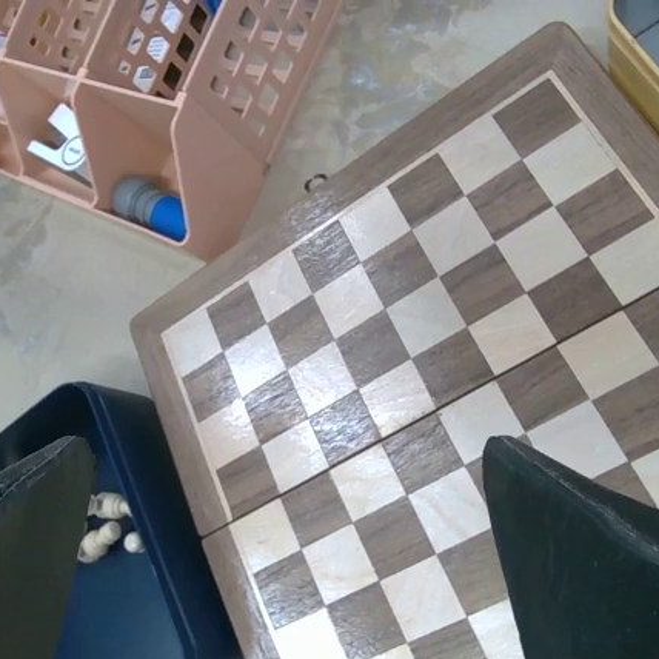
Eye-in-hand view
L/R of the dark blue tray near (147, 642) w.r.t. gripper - Left.
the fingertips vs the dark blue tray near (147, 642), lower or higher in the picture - Higher.
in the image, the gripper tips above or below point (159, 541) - Above.
